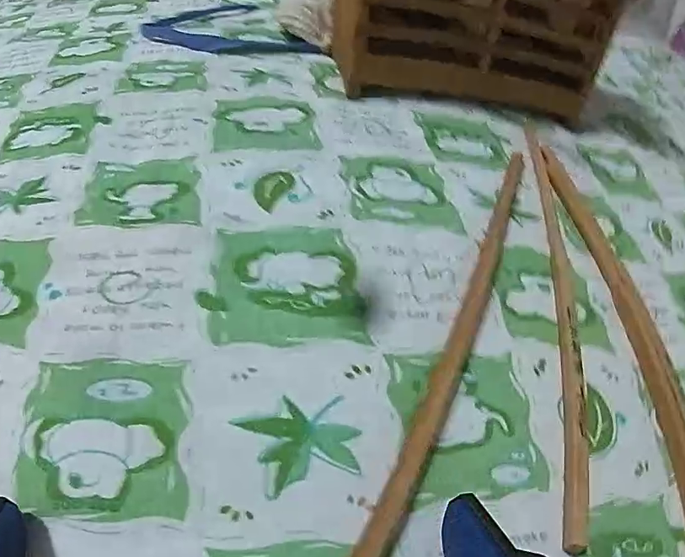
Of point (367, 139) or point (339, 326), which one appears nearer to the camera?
point (339, 326)

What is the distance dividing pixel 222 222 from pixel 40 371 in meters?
0.08

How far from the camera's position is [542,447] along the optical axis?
0.13 meters

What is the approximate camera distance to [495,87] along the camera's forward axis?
0.26m

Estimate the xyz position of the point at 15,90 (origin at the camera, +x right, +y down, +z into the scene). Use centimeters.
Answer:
(-16.2, -10.6, 22.0)

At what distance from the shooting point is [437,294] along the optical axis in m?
0.16

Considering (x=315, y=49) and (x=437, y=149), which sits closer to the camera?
(x=437, y=149)

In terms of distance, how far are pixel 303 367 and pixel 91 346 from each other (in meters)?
0.06

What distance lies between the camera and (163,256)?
0.503 feet

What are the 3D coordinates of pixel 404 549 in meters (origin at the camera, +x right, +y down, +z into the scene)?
(0.016, 0.061, 0.107)

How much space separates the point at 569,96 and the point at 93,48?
0.27m

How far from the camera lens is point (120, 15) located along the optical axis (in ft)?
0.99

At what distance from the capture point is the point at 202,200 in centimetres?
17.4

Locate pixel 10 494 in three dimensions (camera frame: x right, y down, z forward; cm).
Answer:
(-7.6, 4.9, 9.5)

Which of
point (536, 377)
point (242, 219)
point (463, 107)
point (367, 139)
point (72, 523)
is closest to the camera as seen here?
point (72, 523)

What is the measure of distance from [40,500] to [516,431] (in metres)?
0.12

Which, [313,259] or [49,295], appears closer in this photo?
[49,295]

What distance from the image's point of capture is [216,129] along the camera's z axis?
0.21 meters

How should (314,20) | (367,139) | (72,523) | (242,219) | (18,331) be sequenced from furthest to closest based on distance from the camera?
(314,20) → (367,139) → (242,219) → (18,331) → (72,523)

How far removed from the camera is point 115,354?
0.13 meters

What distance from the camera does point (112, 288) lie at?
14.2 cm

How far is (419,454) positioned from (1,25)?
40.5 cm

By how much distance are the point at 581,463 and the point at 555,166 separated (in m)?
0.15
